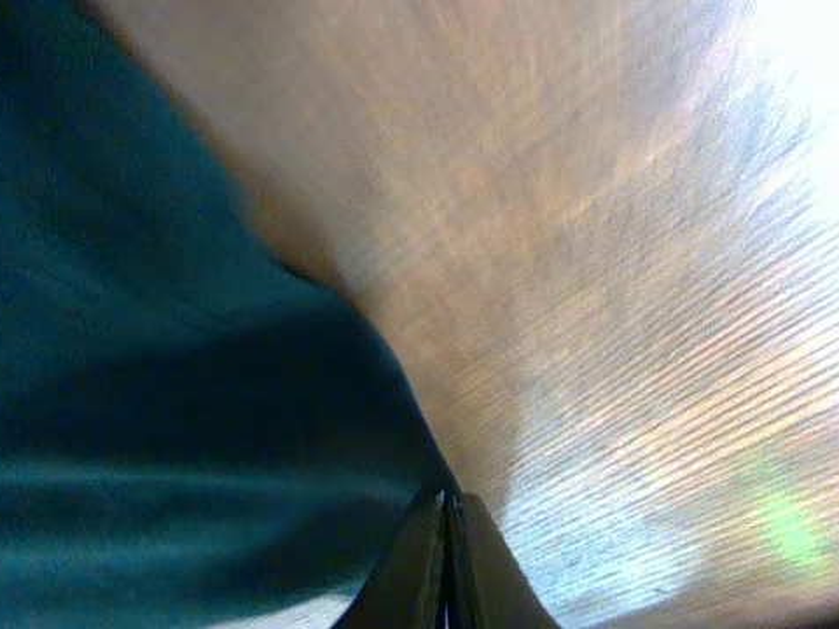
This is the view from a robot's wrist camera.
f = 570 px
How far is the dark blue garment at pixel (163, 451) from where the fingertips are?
6.8 centimeters
